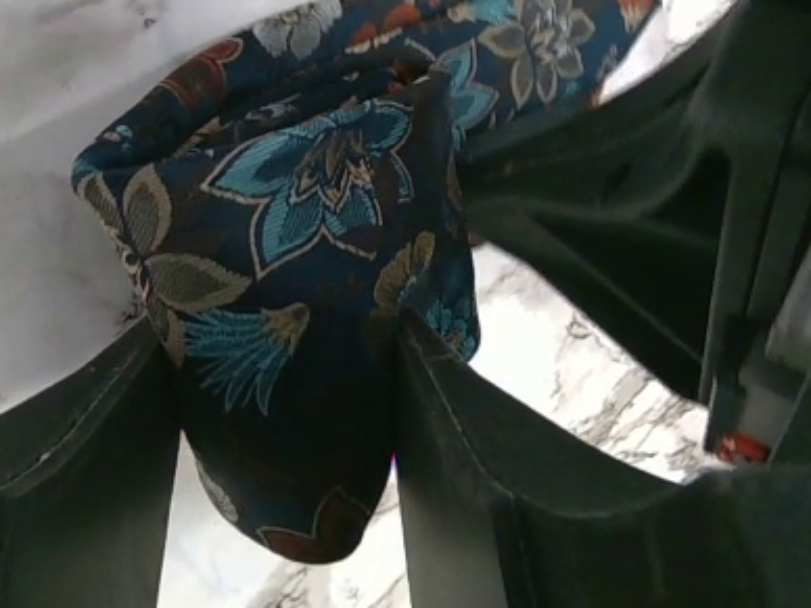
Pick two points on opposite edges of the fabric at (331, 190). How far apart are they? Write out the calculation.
Physical span ≈ 6.9 cm
Opposite edges: (159, 86), (473, 277)
Span in pixels = √((473 - 159)² + (277 - 86)²) = 368 px
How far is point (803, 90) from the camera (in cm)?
9.8
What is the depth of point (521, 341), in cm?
25.4
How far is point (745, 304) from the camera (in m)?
0.13
